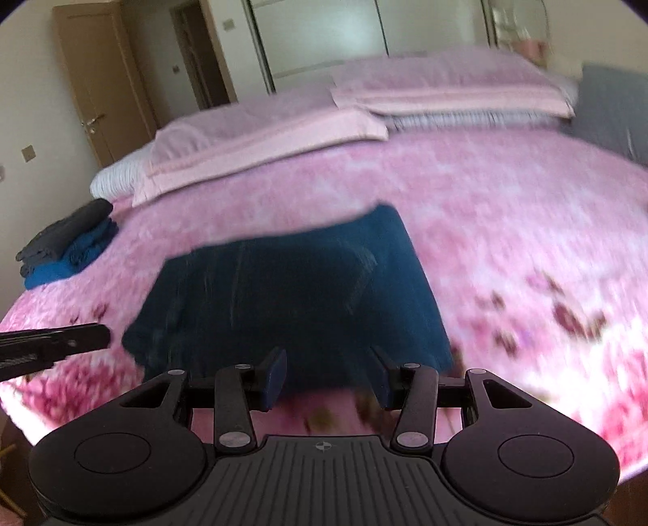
Pixel [94, 159] is less than 0.61m from camera, true?
No
Pixel [209, 266] is less than 0.58m from camera, true?
Yes
Pixel [107, 220] is less than 0.39m from camera, true?
No
Pixel [314, 125] is less than 0.52m from camera, true?
No
The brown wooden door at [101, 89] is less than 3.2m from camera, true?
Yes
Pixel [258, 287] is less than 0.14m from camera, true?
No
